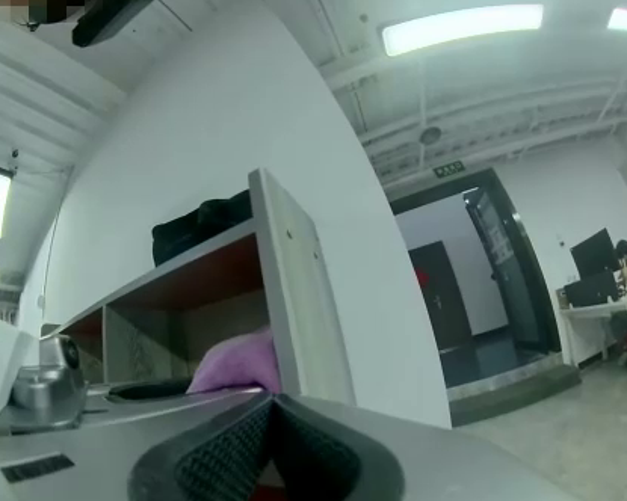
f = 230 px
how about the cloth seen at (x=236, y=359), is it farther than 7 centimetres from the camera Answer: Yes
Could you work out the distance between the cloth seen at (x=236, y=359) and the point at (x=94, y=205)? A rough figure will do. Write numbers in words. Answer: One hundred ten centimetres
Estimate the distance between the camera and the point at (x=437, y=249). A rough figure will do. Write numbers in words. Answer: Three hundred twenty-one centimetres
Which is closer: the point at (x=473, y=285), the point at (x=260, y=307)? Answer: The point at (x=260, y=307)
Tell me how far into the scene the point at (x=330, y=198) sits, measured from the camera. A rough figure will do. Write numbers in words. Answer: Thirty centimetres
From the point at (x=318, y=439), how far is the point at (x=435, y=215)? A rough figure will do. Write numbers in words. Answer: Three hundred seventy-seven centimetres
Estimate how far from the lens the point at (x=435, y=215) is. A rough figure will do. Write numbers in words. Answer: Three hundred thirty-one centimetres
